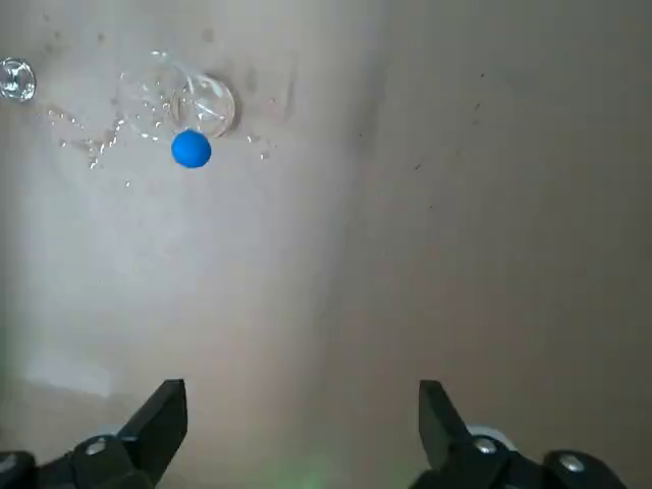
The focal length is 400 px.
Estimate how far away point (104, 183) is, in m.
0.597
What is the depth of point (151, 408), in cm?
11.7
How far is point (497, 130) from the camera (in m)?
0.489
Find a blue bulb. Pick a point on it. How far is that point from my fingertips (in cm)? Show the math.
Where the fingertips would meet: at (305, 384), depth ≈ 15.6 cm
Blue bulb: at (191, 147), depth ≈ 34.6 cm
Forward = object depth − fingertip depth = 34.6 − 15.6 = 19.0 cm
Right of the fingertips ≈ -11.1 cm
Down from the fingertips ≈ -14.2 cm
Straight-line distance = √(forward² + right² + down²) = √(19.0² + (-11.1)² + (-14.2)²) = 26.2 cm
